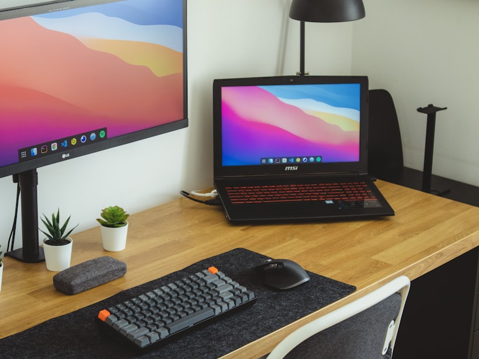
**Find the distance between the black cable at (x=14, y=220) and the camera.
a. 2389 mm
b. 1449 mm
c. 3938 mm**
a. 2389 mm

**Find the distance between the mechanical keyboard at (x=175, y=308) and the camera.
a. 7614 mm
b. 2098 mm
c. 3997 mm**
b. 2098 mm

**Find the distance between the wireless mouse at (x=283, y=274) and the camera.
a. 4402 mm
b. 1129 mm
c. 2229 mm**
c. 2229 mm

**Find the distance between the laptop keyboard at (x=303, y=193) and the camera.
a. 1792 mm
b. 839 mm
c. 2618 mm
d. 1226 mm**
c. 2618 mm

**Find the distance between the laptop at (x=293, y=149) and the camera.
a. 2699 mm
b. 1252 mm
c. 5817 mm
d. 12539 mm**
a. 2699 mm

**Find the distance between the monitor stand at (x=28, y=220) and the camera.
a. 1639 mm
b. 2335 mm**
b. 2335 mm

